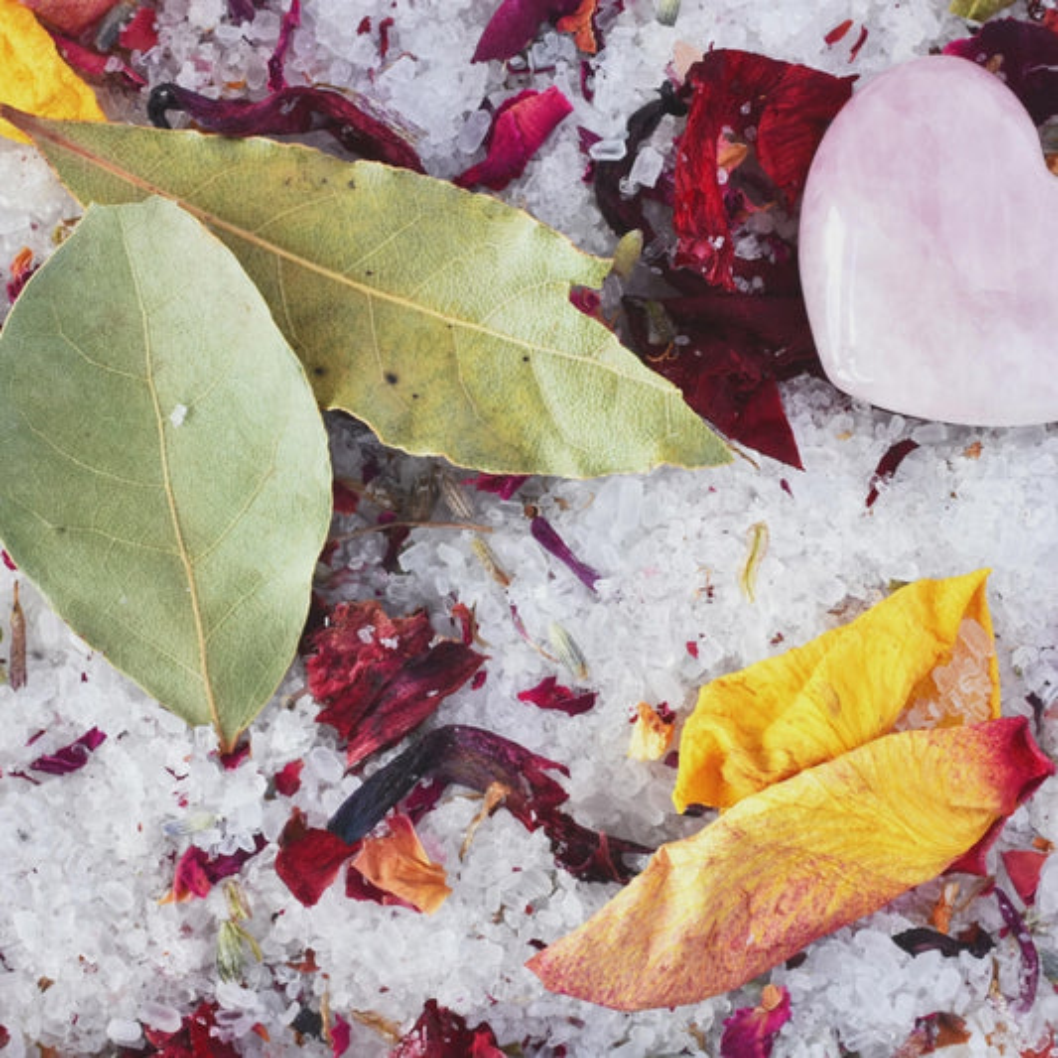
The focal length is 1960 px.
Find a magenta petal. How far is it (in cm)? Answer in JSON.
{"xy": [290, 120], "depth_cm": 20.4}
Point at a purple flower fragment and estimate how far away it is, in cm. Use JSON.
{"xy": [483, 773], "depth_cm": 20.6}
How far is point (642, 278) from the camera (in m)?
0.211
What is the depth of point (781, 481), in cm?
20.8
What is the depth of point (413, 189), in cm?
19.7
